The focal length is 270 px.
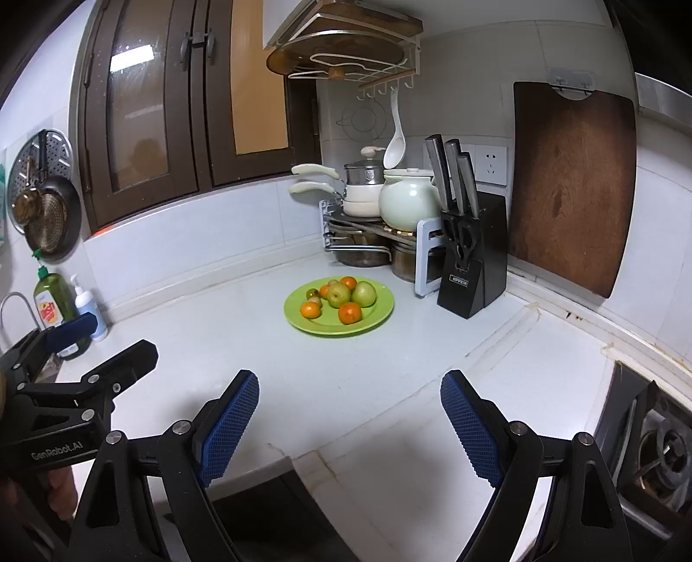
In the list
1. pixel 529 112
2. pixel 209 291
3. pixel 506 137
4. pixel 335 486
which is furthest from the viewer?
pixel 209 291

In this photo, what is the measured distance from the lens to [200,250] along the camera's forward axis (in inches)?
25.26

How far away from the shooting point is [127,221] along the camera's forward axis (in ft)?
1.62

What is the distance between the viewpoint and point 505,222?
439 millimetres

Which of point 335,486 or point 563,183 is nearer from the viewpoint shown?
point 335,486

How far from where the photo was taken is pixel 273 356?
1.398 feet

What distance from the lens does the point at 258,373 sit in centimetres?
39.0

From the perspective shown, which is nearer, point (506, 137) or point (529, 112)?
point (529, 112)

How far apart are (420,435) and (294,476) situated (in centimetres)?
16.1

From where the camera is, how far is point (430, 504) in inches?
7.94

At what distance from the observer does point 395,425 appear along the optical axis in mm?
299

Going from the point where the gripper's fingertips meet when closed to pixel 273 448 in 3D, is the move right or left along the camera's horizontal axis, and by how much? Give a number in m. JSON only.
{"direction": "left", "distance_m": 0.094}

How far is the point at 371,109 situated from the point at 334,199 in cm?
30.1

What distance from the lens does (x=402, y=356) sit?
1.347 feet

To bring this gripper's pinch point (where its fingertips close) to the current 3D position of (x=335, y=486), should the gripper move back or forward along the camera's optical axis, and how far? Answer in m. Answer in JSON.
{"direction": "forward", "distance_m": 0.102}

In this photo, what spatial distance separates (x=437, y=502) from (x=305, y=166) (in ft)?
2.43

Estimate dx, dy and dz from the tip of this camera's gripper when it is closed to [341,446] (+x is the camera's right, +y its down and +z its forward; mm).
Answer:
(-11, 139, 149)

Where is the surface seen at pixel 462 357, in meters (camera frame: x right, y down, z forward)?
(0.179, 0.097, 0.394)

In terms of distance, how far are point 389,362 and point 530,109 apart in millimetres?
555

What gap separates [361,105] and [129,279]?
2.685 ft

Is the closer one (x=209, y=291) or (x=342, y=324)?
(x=342, y=324)

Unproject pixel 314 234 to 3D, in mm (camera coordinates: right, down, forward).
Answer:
(-112, -199, 821)

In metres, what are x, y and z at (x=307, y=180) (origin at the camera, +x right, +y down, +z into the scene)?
(-0.127, -0.347, 0.735)

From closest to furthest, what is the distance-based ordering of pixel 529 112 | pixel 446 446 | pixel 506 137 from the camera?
pixel 446 446, pixel 529 112, pixel 506 137

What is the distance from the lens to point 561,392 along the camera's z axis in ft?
0.95

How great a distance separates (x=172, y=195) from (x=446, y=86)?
782mm

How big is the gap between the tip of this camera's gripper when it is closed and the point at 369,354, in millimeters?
297
